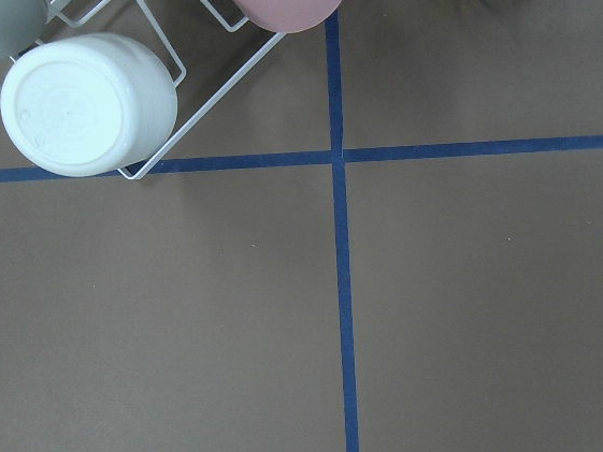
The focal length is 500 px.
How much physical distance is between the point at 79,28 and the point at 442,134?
0.912 feet

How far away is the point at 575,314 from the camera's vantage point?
1.246 feet

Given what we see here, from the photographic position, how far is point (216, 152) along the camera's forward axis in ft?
1.224

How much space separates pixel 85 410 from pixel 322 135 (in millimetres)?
281

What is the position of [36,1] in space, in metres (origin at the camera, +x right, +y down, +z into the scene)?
(-0.154, -0.131, 0.290)

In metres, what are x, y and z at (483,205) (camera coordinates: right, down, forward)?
(0.136, -0.015, 0.374)

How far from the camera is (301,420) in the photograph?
38.9 centimetres

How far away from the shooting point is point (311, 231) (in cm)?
37.7

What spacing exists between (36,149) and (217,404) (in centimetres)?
24.7

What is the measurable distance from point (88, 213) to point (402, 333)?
0.255 m

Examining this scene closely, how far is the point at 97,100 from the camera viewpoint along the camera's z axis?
0.715ft

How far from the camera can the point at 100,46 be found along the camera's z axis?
0.738 feet

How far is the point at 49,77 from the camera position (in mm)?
213

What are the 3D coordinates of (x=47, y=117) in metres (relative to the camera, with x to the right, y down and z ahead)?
(-0.110, -0.047, 0.216)

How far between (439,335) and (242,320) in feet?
0.495

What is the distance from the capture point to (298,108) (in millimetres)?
370

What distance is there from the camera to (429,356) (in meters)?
0.384

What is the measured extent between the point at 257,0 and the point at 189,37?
11.6 cm
